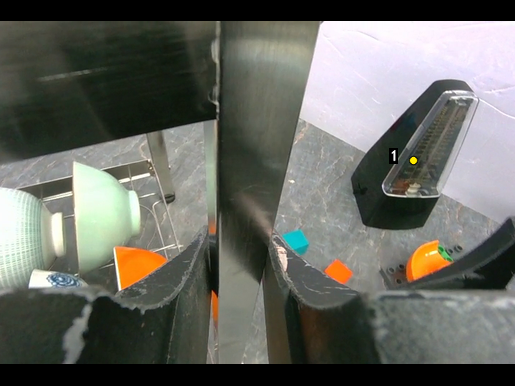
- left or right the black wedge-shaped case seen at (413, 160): right
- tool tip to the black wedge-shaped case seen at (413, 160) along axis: 189 millimeters
